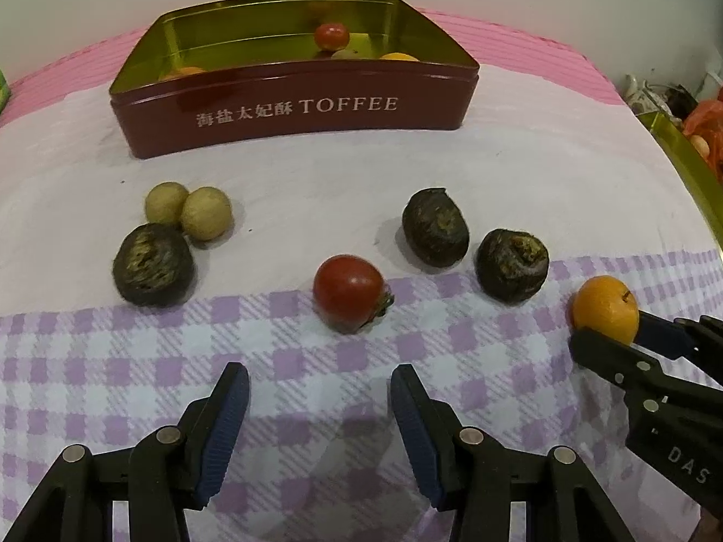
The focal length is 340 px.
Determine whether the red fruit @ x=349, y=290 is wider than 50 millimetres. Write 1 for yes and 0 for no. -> 0
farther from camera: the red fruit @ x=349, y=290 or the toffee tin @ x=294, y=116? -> The toffee tin
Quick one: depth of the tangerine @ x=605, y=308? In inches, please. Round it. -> ~5 inches
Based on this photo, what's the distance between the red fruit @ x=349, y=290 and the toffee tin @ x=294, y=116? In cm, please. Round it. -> ~12 centimetres
